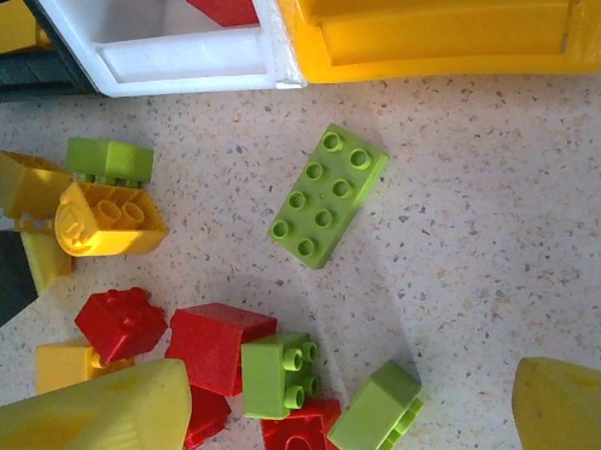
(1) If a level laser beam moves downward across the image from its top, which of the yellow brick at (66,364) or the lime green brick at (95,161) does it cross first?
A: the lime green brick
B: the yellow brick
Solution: A: the lime green brick
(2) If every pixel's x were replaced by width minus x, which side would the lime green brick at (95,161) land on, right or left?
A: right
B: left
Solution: A: right
